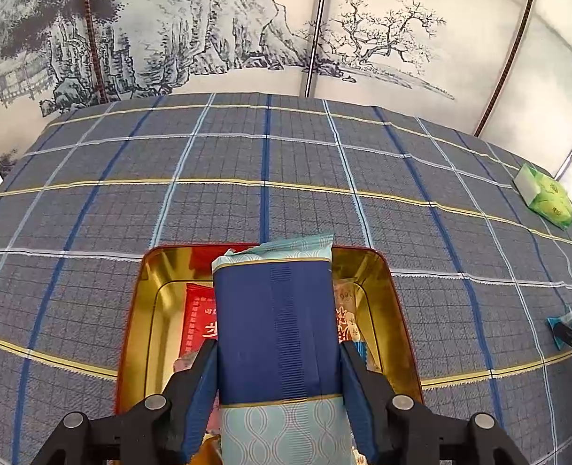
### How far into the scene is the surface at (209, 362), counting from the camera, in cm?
~8.9 cm

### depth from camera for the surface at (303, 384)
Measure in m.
~0.093 m

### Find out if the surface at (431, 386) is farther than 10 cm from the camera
Yes

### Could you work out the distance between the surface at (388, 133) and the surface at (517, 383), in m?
~0.421 m

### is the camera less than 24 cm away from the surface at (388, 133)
No

